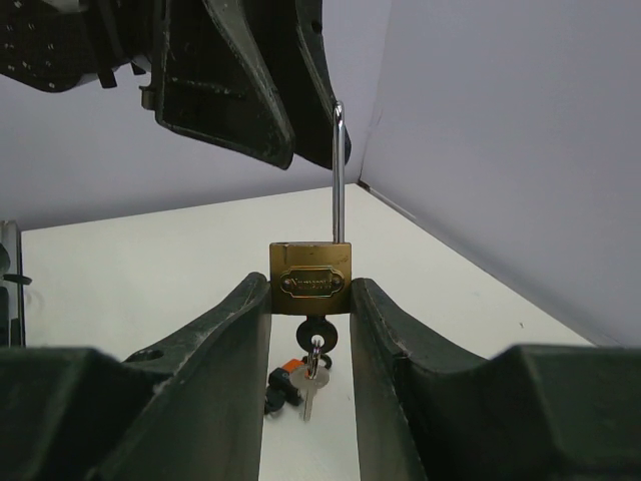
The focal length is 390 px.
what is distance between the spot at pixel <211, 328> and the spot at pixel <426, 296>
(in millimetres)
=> 583
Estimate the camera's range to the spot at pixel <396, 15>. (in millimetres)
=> 837
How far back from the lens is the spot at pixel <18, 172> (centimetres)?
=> 63
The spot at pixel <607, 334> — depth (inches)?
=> 24
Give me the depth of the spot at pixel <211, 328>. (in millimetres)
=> 92
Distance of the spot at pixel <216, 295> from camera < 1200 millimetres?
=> Yes
